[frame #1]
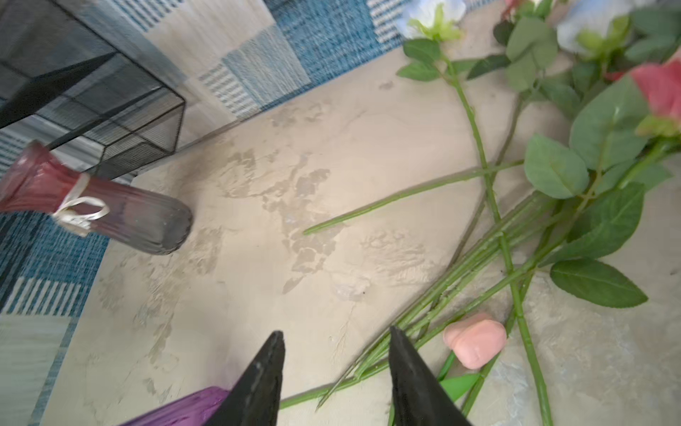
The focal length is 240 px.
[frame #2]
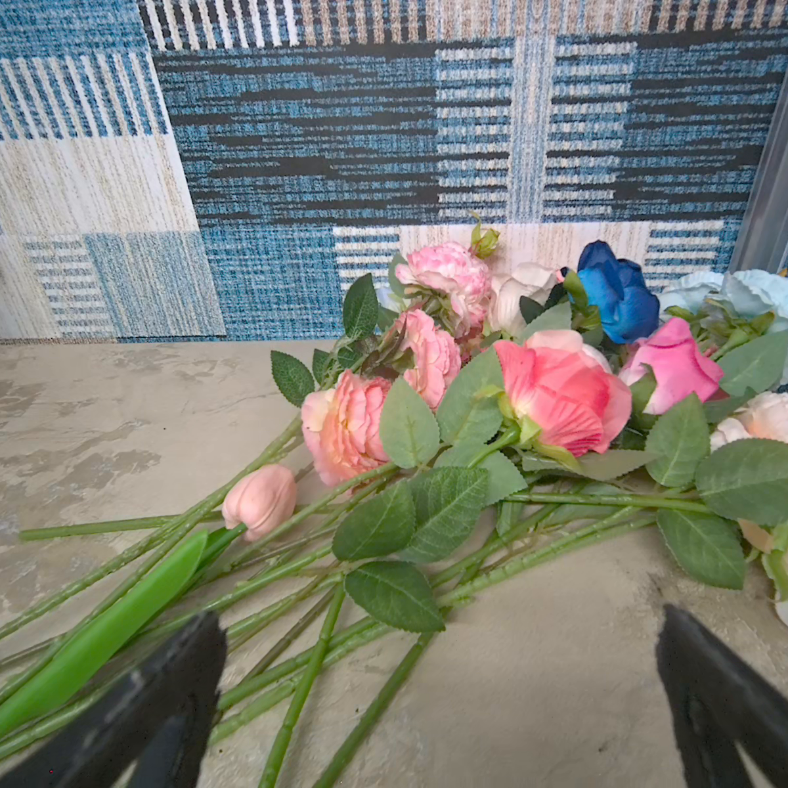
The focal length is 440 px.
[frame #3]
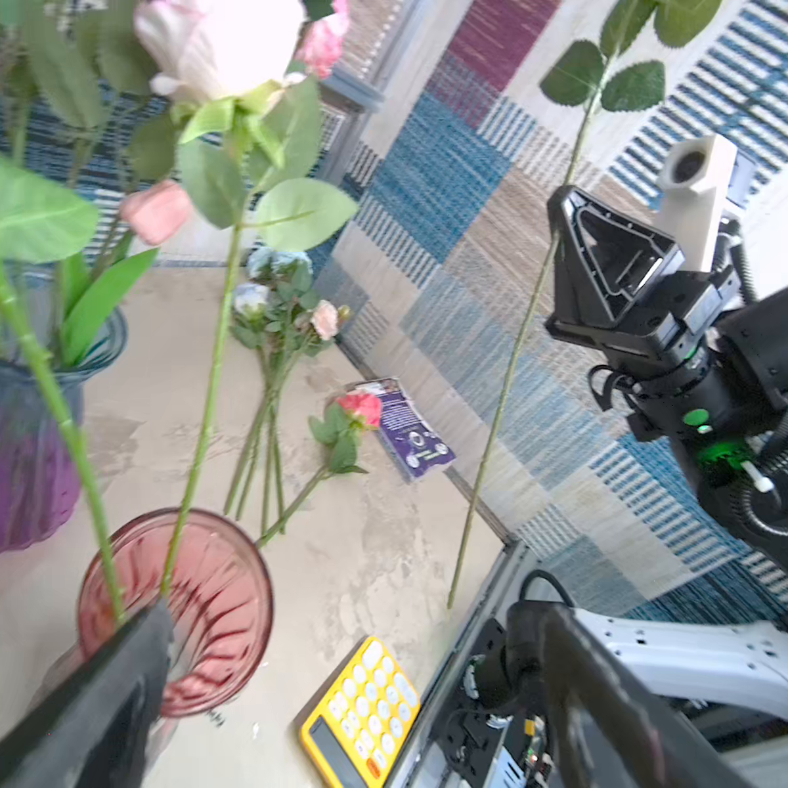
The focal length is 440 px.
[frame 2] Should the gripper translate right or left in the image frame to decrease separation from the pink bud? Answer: left
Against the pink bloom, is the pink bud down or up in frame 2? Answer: down
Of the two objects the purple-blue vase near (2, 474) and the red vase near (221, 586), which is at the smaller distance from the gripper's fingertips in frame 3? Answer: red vase
